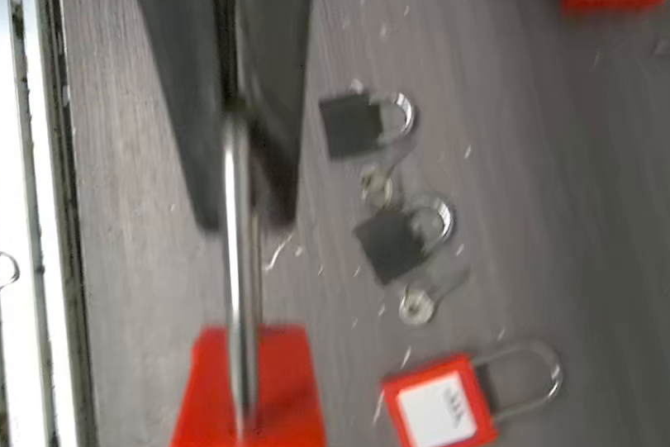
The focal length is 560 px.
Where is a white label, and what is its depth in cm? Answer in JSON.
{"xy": [437, 417], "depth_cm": 27.2}
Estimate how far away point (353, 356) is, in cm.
30.1
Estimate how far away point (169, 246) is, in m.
0.33
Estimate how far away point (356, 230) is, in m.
0.30
